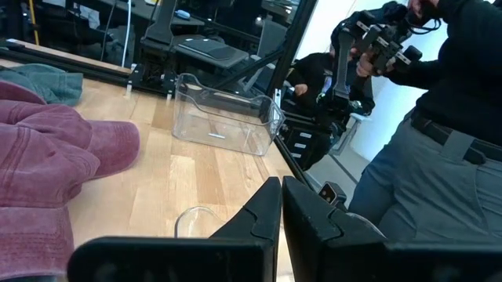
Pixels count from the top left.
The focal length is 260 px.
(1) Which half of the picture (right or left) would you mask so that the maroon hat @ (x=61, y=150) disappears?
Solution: left
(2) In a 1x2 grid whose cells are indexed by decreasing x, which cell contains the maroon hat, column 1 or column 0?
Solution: column 1
